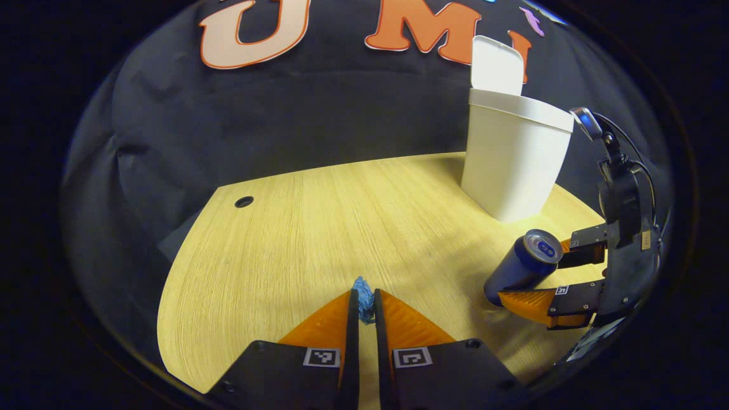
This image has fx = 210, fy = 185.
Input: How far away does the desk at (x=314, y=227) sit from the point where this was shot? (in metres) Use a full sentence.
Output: The camera sees the desk at (x=314, y=227) at a depth of 0.366 metres.
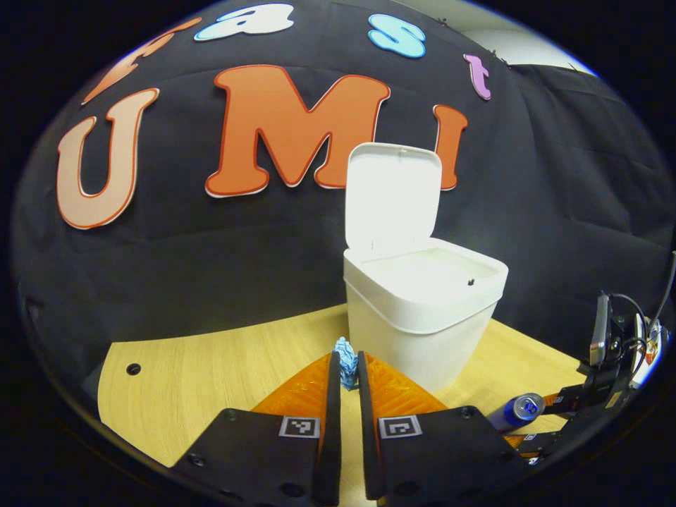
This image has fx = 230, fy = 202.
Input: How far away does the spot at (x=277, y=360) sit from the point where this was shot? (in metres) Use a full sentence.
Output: The camera sees the spot at (x=277, y=360) at a depth of 0.439 metres.
